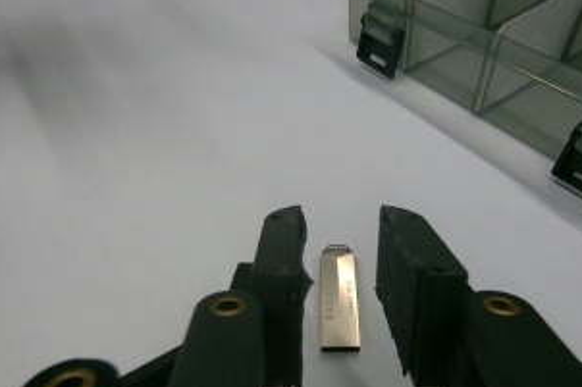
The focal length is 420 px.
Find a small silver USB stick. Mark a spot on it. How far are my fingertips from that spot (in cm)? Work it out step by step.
Where the fingertips would meet: pixel (338, 239), depth ≈ 11.2 cm
Small silver USB stick: pixel (340, 297), depth ≈ 13.9 cm
Ahead = object depth − fingertip depth = 13.9 − 11.2 = 2.7 cm
Right of the fingertips ≈ 0.3 cm
Down from the fingertips ≈ 2.1 cm
Distance = √(ahead² + right² + down²) = √(2.7² + 0.3² + 2.1²) = 3.4 cm
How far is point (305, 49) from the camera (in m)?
0.248
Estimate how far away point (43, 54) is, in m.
0.267
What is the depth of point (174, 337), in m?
0.136
